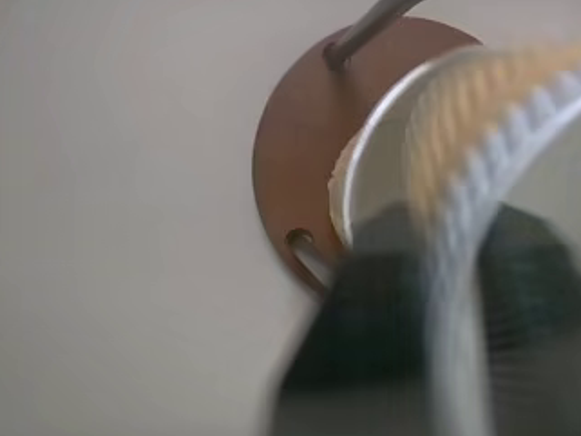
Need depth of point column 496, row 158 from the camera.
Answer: Somewhere near 3.0 in.
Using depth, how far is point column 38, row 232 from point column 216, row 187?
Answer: Somewhere around 2.3 in.
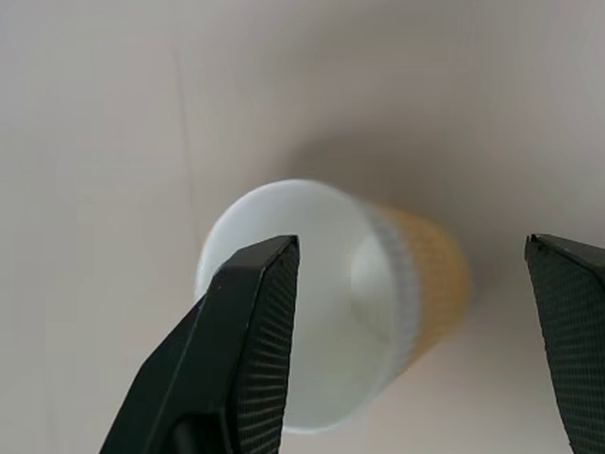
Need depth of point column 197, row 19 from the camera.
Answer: Somewhere near 11.8 in.
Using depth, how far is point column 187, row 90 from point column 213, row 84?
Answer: Somewhere around 0.7 in.
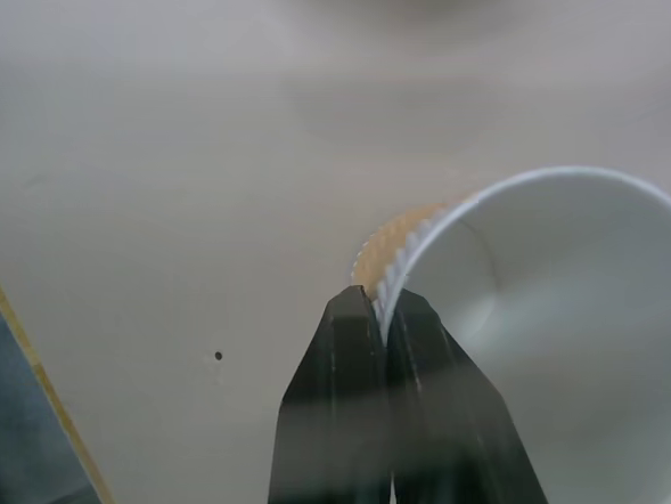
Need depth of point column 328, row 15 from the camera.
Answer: Somewhere near 6.3 in.
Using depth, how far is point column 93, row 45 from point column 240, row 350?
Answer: Somewhere around 4.7 in.
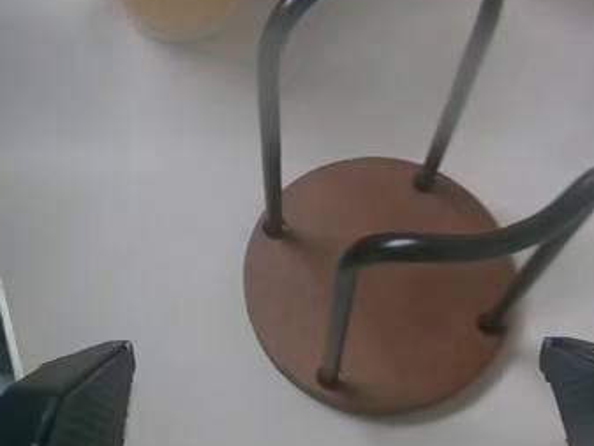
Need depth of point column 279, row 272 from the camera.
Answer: Somewhere near 10.7 in.
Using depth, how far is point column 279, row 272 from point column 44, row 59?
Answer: Somewhere around 5.9 in.
